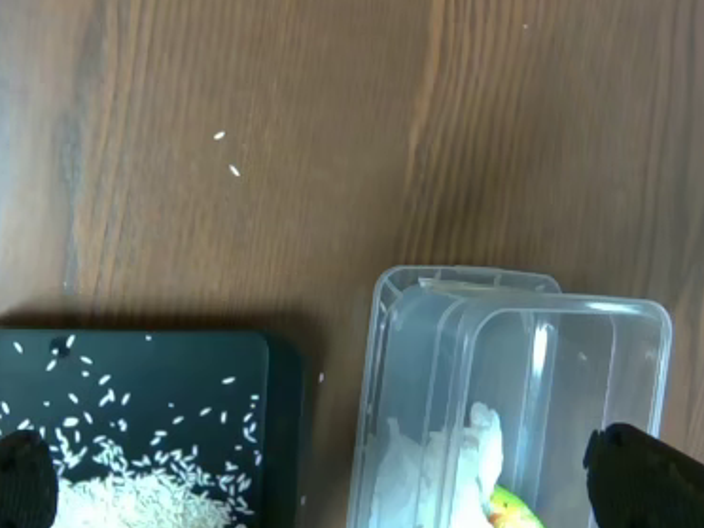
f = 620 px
| the black tray @ x=167, y=366 sideways distance from gripper | Left: 8.4 cm |
| remaining stroke from the fingertips to the black tray @ x=167, y=366 | 21.1 cm |
